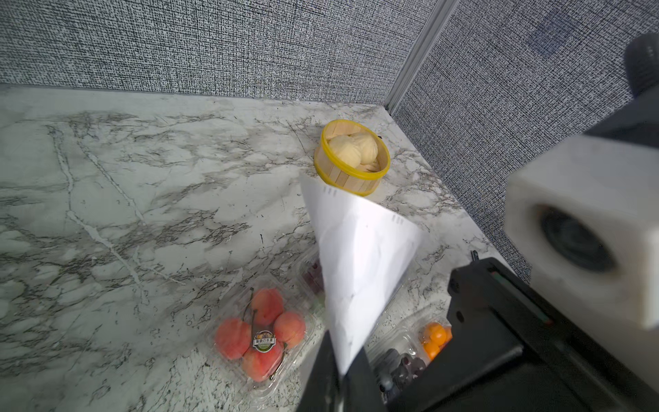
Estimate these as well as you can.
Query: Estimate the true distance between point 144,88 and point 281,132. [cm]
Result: 26.1
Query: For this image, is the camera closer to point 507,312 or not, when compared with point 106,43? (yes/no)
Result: yes
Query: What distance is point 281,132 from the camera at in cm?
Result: 50.8
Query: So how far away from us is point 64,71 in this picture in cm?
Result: 36.7
